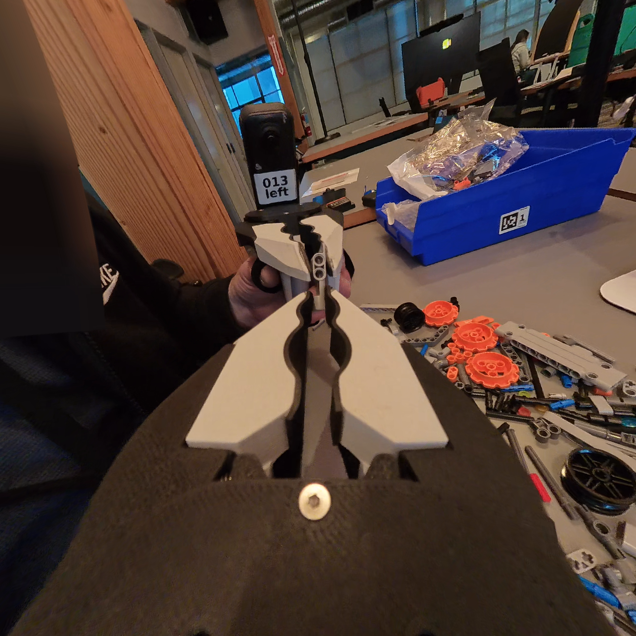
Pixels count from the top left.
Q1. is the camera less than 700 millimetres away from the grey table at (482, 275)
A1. yes

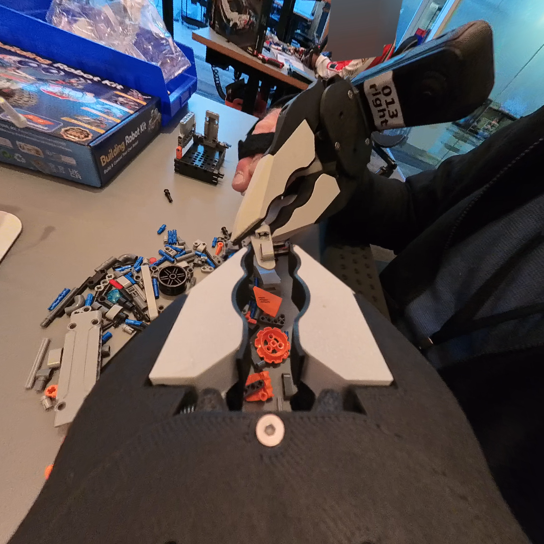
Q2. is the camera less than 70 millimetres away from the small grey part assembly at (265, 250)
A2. no

